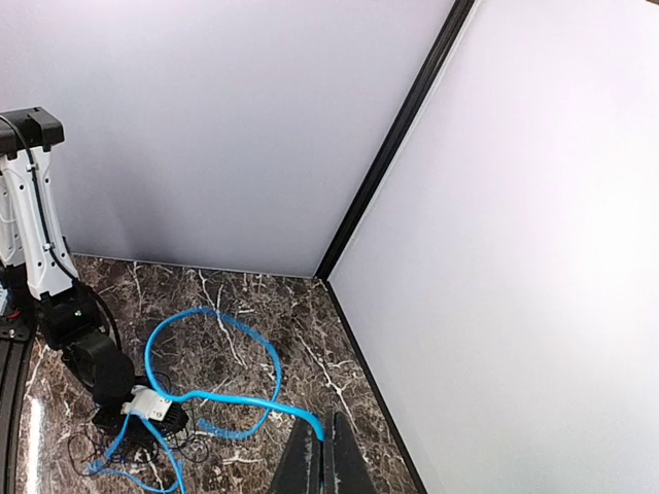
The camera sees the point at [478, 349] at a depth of 22 inches.
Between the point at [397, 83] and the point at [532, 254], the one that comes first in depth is the point at [532, 254].
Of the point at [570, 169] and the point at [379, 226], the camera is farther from the point at [379, 226].
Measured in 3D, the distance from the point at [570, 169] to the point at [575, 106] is 4 inches.
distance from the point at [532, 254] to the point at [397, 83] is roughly 19 inches
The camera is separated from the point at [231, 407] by 23 inches.
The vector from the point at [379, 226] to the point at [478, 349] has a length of 16 inches.
